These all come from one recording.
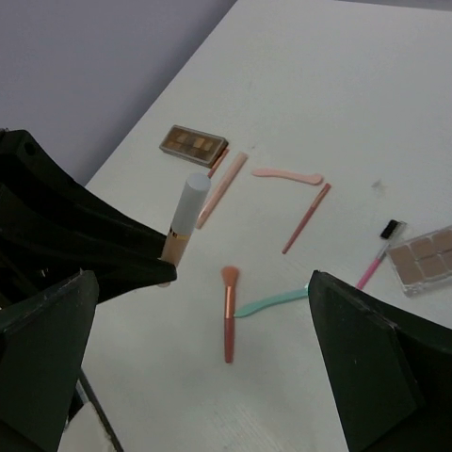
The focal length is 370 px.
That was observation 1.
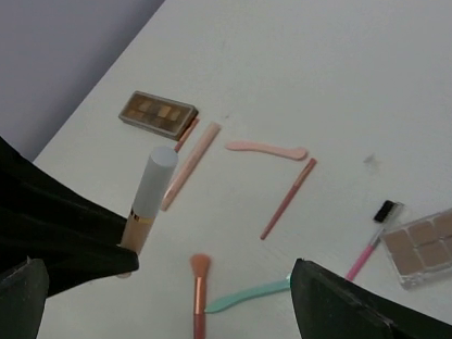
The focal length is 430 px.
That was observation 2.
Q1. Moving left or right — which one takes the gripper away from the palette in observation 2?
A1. left

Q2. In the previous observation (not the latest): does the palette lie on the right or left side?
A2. right

